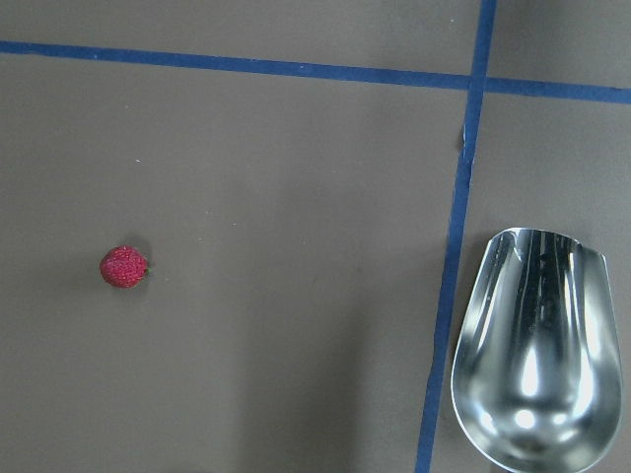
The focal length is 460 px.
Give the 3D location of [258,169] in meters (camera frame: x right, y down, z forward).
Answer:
(-0.042, -0.048, 0.333)

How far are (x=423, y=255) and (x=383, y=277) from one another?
0.104 ft

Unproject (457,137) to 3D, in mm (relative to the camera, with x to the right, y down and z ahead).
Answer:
(96, -67, 311)

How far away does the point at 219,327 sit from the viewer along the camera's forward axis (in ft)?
1.112

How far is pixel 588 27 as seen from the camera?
0.298 metres

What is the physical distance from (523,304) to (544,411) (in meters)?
0.067

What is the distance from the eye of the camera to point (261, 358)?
334 millimetres

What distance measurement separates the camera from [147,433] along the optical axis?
34.8cm

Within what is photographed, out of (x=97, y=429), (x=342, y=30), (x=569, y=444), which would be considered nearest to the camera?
(x=569, y=444)

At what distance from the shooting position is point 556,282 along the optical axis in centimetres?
29.0

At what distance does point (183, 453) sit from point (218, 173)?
21.2 centimetres

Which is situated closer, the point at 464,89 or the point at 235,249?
the point at 464,89

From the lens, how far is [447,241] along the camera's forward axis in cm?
31.3

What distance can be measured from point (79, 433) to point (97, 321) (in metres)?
0.090

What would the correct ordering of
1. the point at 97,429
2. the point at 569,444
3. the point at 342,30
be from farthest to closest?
1. the point at 97,429
2. the point at 342,30
3. the point at 569,444

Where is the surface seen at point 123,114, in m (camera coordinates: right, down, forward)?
(-0.148, -0.092, 0.350)

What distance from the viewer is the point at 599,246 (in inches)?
11.77

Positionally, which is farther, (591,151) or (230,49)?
(230,49)

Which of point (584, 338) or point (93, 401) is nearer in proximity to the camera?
point (584, 338)

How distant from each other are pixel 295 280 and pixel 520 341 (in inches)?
6.08

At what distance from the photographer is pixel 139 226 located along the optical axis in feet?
1.143

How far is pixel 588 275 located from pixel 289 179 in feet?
0.678

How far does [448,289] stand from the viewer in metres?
0.313
